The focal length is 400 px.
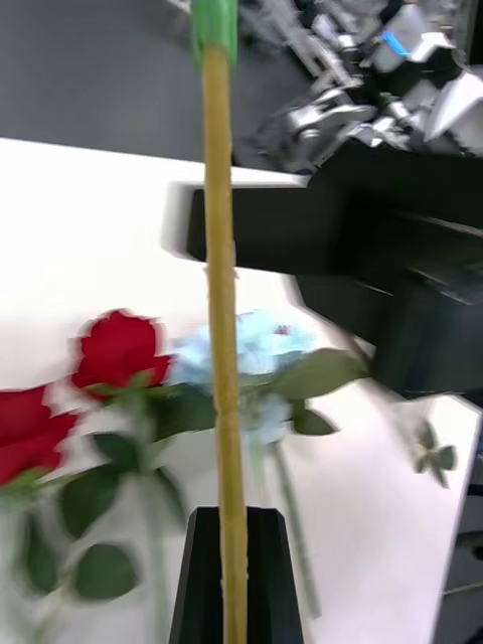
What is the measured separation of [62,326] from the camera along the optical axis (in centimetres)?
36.0

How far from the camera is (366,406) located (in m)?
0.62

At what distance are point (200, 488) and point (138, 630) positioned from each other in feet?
0.37

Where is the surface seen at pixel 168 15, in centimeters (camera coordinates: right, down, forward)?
(-63.0, -273.8, 347.6)

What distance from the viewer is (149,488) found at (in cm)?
33.0

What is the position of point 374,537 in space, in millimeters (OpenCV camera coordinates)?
(163, 260, 471)

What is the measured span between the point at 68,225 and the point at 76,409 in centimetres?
21.0

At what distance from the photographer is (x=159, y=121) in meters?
2.37

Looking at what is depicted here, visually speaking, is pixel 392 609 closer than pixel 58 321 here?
No

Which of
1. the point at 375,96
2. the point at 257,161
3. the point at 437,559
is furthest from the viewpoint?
the point at 257,161

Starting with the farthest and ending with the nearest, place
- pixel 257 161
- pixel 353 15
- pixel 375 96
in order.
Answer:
pixel 353 15 → pixel 257 161 → pixel 375 96

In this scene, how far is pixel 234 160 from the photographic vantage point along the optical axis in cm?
222.8

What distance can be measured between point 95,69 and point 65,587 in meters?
2.63

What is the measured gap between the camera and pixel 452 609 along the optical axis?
161.4 cm

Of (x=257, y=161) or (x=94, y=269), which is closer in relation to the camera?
(x=94, y=269)

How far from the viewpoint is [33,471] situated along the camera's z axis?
238 mm

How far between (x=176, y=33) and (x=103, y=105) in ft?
6.06

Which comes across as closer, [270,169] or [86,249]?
[86,249]

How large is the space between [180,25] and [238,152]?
215.9 centimetres

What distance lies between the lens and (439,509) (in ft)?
1.95

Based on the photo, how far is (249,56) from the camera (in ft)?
14.36

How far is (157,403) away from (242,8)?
19.725 feet

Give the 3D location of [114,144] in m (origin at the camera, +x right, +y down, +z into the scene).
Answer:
(-0.624, -0.890, 1.958)
